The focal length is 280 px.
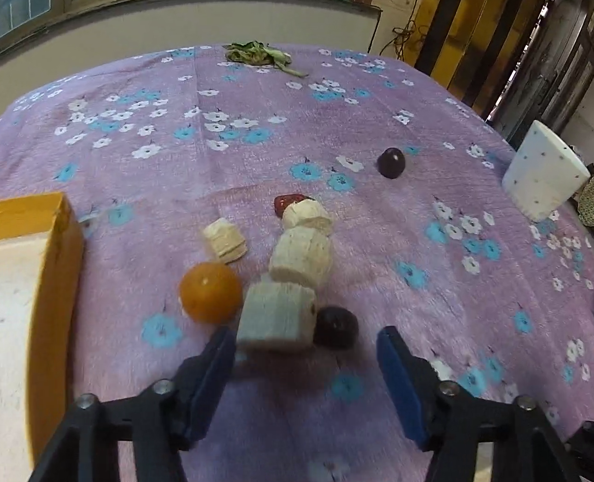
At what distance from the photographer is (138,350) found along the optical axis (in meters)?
0.125

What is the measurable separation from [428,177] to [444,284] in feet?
0.425

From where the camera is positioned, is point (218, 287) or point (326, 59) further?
point (326, 59)

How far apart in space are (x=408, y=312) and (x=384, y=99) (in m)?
0.337

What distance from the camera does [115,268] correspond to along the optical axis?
150mm

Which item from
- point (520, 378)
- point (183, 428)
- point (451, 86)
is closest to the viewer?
point (183, 428)

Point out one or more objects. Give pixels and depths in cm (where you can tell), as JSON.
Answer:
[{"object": "orange", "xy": [210, 292], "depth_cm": 12.8}, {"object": "dark fruit", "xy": [336, 327], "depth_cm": 13.4}, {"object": "tray", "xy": [55, 253]}]

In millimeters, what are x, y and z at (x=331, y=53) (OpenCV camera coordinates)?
(65, -380, 478)

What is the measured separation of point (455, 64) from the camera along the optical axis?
0.950 metres

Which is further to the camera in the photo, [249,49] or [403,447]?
[249,49]

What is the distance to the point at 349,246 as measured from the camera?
0.612 feet

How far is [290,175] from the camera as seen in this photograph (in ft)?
0.721

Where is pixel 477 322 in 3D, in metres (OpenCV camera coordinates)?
(0.130, 0.057, 0.168)

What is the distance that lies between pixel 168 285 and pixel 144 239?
3.9cm

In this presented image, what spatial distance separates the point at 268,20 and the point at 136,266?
3.833 ft

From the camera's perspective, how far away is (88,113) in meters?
0.258

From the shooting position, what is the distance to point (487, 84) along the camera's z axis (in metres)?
1.089

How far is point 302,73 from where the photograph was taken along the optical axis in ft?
1.217
